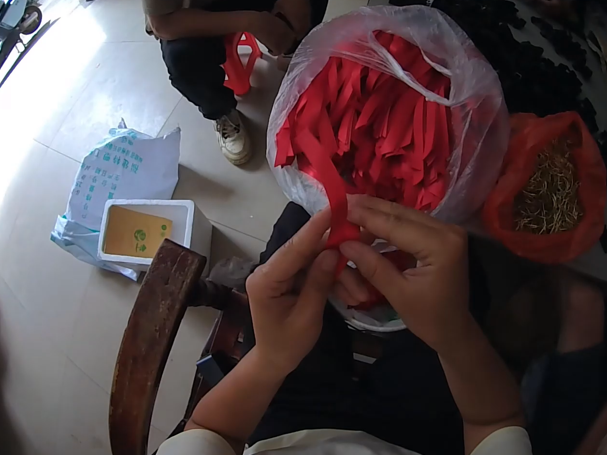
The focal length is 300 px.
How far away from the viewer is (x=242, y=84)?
105.1cm

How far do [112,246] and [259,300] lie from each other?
2.456 ft

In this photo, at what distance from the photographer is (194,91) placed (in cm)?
71.7

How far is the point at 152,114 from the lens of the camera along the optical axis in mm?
1140

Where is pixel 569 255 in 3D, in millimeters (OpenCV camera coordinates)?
(355, 43, 277)

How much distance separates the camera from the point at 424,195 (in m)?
0.316

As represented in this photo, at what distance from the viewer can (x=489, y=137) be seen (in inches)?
11.75

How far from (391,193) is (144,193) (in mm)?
935

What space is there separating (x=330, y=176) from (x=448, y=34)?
9.98 inches

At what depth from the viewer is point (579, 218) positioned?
0.969ft

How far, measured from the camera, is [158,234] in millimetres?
862

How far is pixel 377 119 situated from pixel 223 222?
2.531 ft

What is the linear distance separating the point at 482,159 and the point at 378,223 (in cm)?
21.8

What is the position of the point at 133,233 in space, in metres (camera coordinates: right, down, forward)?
(-0.513, 0.024, 0.793)

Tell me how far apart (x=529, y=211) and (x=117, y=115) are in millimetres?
1576

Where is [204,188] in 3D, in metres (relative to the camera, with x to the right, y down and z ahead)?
(-0.359, -0.138, 1.031)

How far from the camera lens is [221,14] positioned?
0.534 metres

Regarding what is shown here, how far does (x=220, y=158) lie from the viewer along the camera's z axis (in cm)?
102.3
